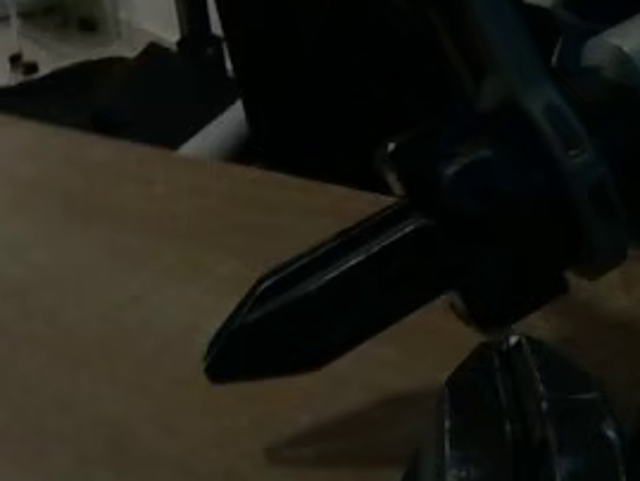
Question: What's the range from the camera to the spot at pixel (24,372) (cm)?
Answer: 32.8 centimeters

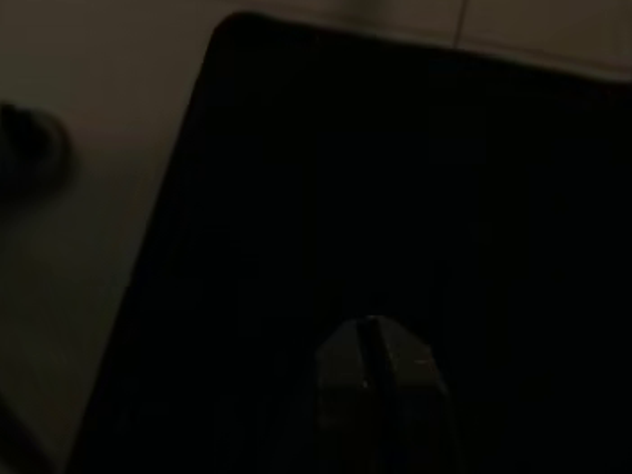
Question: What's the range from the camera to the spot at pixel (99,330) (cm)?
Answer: 80.5 centimeters

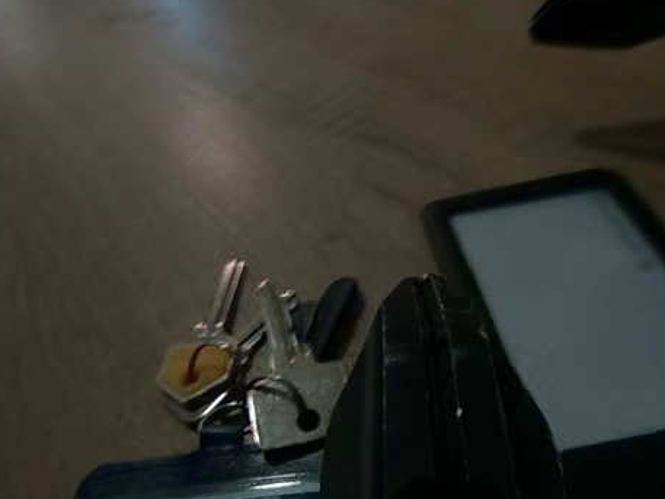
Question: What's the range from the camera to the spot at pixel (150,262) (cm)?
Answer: 20.3 centimeters

